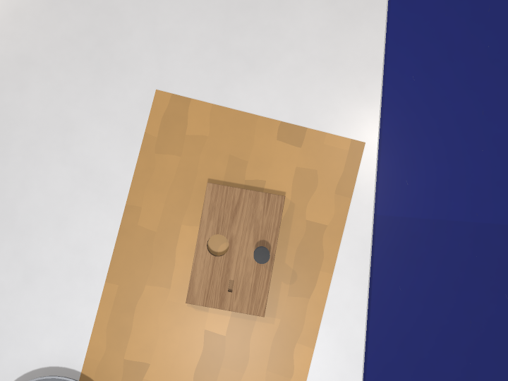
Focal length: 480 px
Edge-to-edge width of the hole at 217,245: 26 mm
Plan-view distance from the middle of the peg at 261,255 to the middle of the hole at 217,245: 53 mm
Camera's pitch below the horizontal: 88°
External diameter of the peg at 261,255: 19 mm
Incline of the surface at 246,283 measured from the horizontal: 0°
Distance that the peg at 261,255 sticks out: 17 mm
